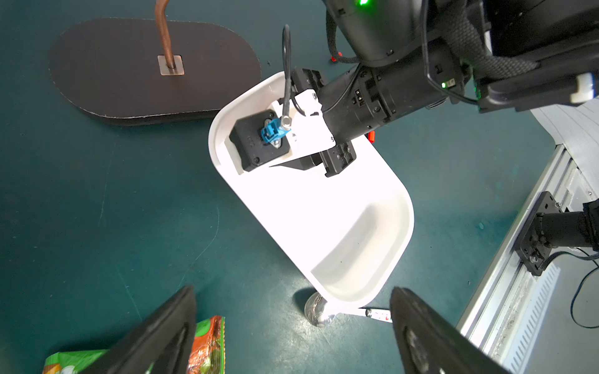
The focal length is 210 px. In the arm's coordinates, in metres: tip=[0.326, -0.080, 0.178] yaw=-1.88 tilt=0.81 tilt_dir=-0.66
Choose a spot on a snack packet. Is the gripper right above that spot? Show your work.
Snack packet: pixel (206, 357)
Spot straight below the gripper: (250, 267)
Error right in the picture ≈ -0.038 m
Error up in the picture ≈ -0.064 m
Picture right, in the arm's axes = (cos(yaw), sin(yaw)) = (cos(-1.88), sin(-1.88)) = (-0.304, -0.953)
Picture up, in the arm's axes = (-sin(yaw), cos(yaw)) = (0.953, -0.304)
Move = error right × picture right + error up × picture up = -0.038 × (-0.304, -0.953) + (-0.064) × (0.953, -0.304) = (-0.049, 0.056) m
Goal = tip + move = (0.326, -0.080) + (-0.049, 0.056) = (0.277, -0.024) m
Distance to move = √((-0.049)² + 0.056²) = 0.074 m
Lined up (within 0.02 m)? 0.074 ≥ 0.02, so no
